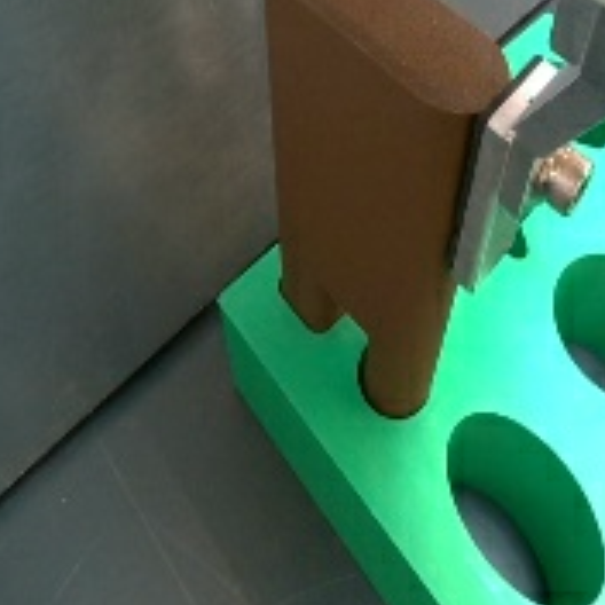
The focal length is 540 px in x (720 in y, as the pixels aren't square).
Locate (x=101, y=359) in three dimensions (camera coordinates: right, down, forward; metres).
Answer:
(-0.095, 0.020, 0.264)

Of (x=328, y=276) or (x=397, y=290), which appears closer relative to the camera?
(x=397, y=290)

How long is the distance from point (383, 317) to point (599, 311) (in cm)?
14.2

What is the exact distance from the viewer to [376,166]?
0.442 feet

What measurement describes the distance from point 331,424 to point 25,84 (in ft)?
0.534

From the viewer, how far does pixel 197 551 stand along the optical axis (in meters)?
0.234

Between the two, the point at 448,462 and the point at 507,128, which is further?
the point at 448,462

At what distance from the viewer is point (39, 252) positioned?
241 millimetres

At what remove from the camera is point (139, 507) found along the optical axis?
0.801 feet

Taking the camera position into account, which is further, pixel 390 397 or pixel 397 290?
pixel 390 397

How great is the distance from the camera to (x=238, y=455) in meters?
0.252

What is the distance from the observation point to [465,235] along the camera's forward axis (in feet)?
0.424

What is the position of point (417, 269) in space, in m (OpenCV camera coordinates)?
(0.031, -0.007, 0.143)

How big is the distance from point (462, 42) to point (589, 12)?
0.034m

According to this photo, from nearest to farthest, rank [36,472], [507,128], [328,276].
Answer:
[507,128] < [328,276] < [36,472]

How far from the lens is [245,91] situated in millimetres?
283

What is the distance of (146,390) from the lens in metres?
0.271

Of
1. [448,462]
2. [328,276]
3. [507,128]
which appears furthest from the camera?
[448,462]

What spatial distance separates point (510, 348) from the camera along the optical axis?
0.209m

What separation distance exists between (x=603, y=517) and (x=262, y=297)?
140 millimetres

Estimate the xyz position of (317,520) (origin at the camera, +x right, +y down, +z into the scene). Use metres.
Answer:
(0.007, 0.071, 0.237)

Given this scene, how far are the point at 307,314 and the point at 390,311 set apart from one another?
0.179ft
